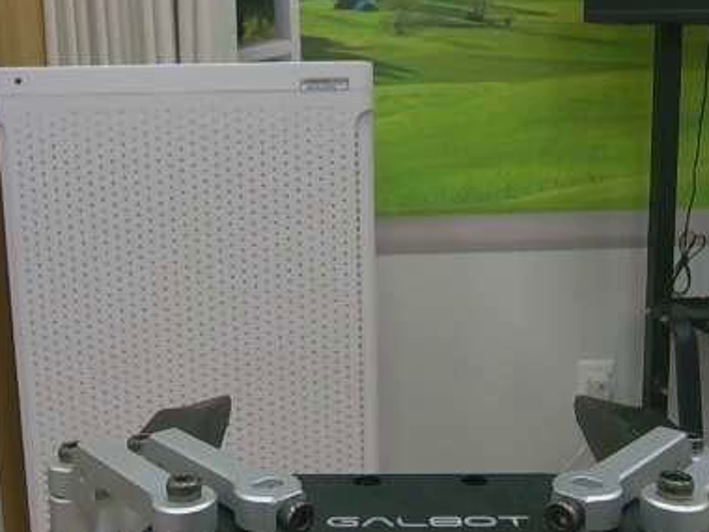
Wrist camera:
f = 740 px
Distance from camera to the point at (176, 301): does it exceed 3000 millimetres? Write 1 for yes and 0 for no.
0

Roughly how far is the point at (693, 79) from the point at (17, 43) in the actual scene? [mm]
Somewhere around 1335 millimetres.

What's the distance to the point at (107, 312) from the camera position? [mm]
The camera is 1097 millimetres from the point at (107, 312).

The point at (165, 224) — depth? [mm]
It's about 1075 millimetres away.

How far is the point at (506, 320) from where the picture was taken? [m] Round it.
Roughly 1.64 metres.

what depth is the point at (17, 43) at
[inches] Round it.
The camera is 50 inches from the point at (17, 43).

